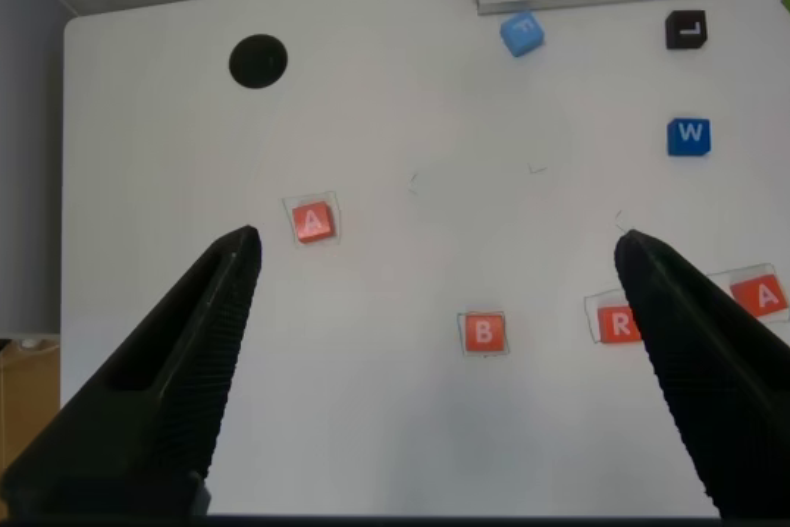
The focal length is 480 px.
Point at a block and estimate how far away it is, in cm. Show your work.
Location: (522, 34)
Edge pixels: (504, 42), (538, 25)
Size in the image = sqrt((538 - 504)^2 + (42 - 25)^2) = 38 px
Physical size: about 3.4 cm
Depth = focal length * physical size / size in the image = 480 * 3.4 / 38 = 42.9 cm
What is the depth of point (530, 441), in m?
0.39
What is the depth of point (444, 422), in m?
0.40
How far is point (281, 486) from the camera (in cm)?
39.5
